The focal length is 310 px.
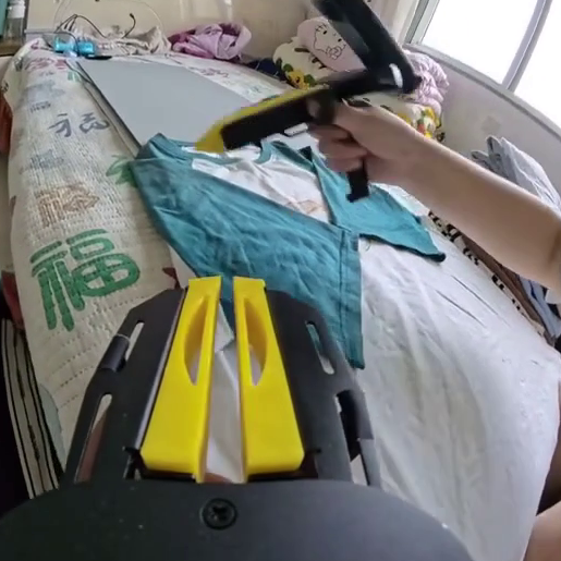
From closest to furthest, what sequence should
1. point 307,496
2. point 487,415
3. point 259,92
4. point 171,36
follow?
point 307,496, point 487,415, point 259,92, point 171,36

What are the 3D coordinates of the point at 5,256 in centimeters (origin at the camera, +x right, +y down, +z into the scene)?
(-86.3, -7.4, 71.2)

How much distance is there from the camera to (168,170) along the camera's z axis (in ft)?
1.188

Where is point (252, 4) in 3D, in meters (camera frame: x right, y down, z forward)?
(-0.113, -1.994, 1.678)

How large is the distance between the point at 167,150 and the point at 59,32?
1.273 metres

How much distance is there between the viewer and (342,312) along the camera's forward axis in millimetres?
300

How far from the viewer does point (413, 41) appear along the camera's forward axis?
5.598 ft

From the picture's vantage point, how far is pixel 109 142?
42.8 cm

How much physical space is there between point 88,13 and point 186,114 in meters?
1.244

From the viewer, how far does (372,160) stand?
0.268 meters

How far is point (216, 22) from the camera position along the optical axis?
1.598 m

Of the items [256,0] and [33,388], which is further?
[256,0]

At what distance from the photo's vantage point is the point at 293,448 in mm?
64

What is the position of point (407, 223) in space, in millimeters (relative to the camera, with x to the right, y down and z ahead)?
(229, -98, 522)

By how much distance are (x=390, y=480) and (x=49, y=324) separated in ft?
0.988

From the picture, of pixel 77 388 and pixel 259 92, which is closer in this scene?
pixel 77 388

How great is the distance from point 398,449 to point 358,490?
0.215 meters

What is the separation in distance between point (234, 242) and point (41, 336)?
21.0 cm

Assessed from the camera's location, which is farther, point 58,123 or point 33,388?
point 58,123

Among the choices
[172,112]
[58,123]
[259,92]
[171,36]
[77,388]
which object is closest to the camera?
[77,388]

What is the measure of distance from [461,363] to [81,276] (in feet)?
1.310

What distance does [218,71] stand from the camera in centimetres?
122.8

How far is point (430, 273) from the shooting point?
42.1 centimetres
